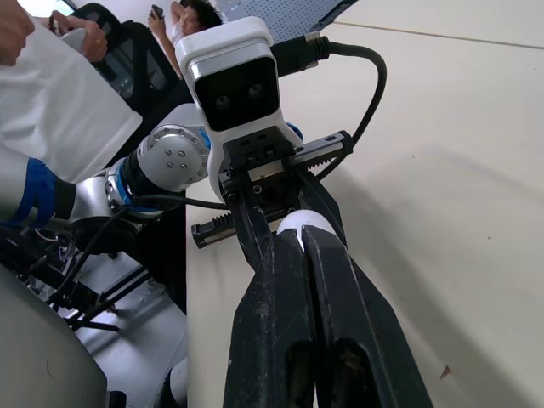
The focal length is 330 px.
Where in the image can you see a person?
(52, 52)

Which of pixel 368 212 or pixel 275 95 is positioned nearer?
pixel 275 95

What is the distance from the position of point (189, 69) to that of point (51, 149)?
784 millimetres

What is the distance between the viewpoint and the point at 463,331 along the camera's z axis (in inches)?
7.06

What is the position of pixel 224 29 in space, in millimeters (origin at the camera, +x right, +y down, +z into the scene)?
(-22, -80, 149)

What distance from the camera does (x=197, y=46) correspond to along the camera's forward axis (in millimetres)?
145

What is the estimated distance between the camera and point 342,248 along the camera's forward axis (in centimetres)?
7.7

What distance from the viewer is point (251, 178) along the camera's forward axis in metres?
0.190

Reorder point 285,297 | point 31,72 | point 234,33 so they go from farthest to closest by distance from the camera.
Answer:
1. point 31,72
2. point 234,33
3. point 285,297

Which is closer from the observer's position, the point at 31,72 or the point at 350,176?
the point at 350,176

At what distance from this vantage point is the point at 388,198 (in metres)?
0.278

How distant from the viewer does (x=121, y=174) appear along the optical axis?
1.097 ft

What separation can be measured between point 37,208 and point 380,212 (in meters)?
0.333

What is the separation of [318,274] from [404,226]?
20.2 cm

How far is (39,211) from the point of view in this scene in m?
0.335

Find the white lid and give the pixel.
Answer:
(299, 223)

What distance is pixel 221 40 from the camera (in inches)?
5.71

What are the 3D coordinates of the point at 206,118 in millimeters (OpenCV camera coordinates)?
(-33, -44, 165)

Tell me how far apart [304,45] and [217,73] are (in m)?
0.047
